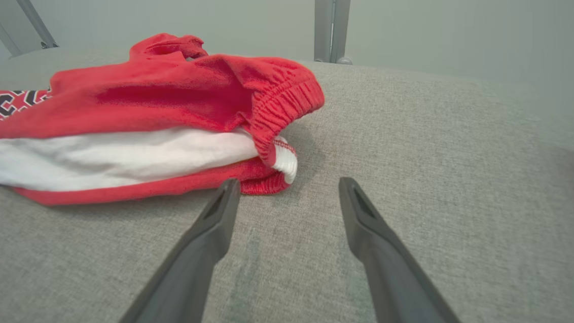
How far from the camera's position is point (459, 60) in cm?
48.6

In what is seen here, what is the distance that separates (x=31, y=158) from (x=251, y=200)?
0.129m

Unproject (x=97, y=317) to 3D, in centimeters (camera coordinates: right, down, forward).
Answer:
(-8.9, 7.3, 10.8)

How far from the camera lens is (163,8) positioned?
1.939ft

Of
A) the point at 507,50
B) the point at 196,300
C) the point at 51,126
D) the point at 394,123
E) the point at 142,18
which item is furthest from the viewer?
the point at 142,18

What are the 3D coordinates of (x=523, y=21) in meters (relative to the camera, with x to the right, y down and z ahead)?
(0.400, -0.237, 0.409)

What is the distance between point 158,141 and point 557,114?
11.82 inches

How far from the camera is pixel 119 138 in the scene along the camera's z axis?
0.422ft

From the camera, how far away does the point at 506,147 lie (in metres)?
0.171

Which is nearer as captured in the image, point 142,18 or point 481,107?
point 481,107

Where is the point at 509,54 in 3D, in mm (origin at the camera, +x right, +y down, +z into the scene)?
(408, -197, 451)

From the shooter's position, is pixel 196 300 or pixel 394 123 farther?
pixel 394 123

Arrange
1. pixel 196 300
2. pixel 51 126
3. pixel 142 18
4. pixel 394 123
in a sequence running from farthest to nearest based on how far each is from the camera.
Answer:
pixel 142 18 → pixel 394 123 → pixel 51 126 → pixel 196 300

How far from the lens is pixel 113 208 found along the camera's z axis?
0.489ft

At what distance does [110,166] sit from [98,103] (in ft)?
0.118

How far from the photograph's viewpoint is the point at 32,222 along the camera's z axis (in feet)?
0.472

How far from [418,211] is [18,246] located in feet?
0.760

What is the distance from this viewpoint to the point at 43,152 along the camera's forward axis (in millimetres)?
128

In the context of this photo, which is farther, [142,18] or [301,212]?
[142,18]

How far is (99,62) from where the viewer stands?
0.311m

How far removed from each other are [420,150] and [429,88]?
94 millimetres

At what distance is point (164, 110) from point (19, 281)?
0.121 metres

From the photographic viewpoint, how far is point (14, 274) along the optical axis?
0.399 feet
